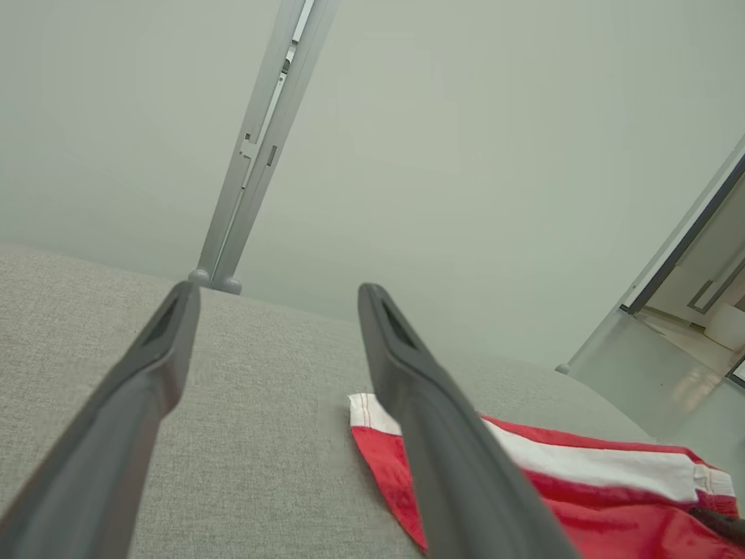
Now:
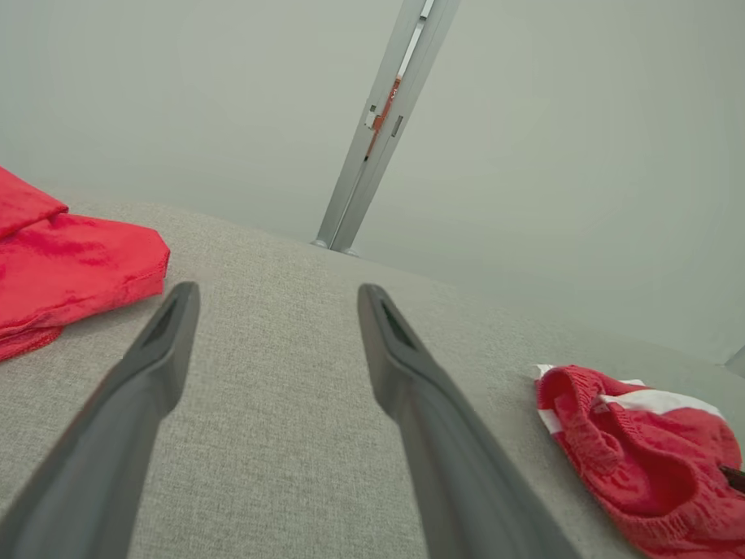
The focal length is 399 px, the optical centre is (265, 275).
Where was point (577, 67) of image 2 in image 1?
[431, 106]
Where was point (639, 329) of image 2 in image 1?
[496, 339]
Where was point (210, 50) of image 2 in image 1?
[67, 66]
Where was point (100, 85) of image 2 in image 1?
out of view
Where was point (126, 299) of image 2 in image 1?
out of view
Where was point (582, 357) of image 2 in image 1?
hidden
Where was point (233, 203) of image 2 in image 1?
[103, 231]
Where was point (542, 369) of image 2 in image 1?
hidden
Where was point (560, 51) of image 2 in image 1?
[416, 90]
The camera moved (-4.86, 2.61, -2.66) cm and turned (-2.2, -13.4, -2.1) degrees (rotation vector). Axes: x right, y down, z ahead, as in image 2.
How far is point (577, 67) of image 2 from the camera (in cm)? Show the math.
Match in image 1: (431, 106)
Lens distortion: too large to triangulate
Depth by eye ≈ 60.2 cm
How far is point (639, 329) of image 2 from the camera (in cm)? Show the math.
Match in image 1: (496, 339)
Lens distortion: too large to triangulate
Depth by eye ≈ 82.9 cm
